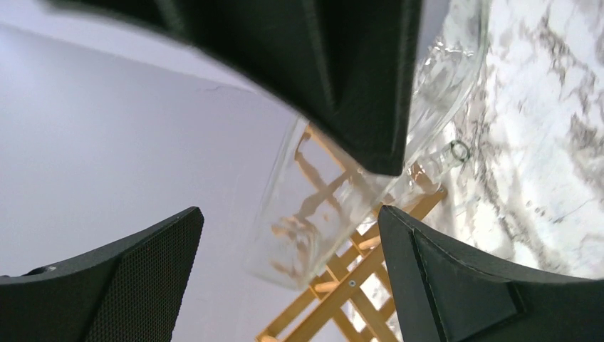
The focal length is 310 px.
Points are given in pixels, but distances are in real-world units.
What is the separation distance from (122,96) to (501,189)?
2.625ft

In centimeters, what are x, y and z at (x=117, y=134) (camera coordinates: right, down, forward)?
(-42.8, -9.3, 70.0)

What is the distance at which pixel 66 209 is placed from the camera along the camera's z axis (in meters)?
0.61

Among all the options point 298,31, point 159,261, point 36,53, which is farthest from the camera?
point 36,53

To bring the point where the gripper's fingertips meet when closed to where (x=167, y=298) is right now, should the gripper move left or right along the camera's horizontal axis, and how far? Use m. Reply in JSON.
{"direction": "left", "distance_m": 0.042}

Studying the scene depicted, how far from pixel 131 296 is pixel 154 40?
2.611ft

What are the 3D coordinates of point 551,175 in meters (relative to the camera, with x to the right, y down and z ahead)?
(0.262, 0.001, 0.323)

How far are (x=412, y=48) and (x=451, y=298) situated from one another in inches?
2.64

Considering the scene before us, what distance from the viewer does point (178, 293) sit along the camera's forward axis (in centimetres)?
12.1

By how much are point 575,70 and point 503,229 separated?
186mm

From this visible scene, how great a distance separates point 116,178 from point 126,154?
0.194ft

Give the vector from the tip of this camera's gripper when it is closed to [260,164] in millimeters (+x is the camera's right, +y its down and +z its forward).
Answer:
(-104, -45, 627)

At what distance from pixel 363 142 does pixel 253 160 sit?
2.243 feet

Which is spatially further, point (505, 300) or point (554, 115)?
point (554, 115)

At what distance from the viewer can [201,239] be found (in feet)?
2.18

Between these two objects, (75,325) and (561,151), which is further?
(561,151)

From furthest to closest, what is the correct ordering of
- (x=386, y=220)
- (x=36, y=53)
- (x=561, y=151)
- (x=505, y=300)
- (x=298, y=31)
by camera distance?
(x=36, y=53), (x=561, y=151), (x=386, y=220), (x=298, y=31), (x=505, y=300)

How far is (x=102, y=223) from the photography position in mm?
620

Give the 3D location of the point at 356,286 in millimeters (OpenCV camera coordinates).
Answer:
(61, 132, 366)

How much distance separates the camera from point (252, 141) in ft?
2.61

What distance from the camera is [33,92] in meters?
0.68

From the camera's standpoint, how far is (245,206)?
0.72 m

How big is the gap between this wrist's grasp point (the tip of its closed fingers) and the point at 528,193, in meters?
0.32

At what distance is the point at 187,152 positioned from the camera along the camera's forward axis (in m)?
0.73

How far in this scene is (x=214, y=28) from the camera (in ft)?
0.28

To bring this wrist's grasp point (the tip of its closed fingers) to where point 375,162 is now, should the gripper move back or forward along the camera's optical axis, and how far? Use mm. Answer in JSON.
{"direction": "back", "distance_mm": 36}

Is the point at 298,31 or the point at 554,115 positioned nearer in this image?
the point at 298,31
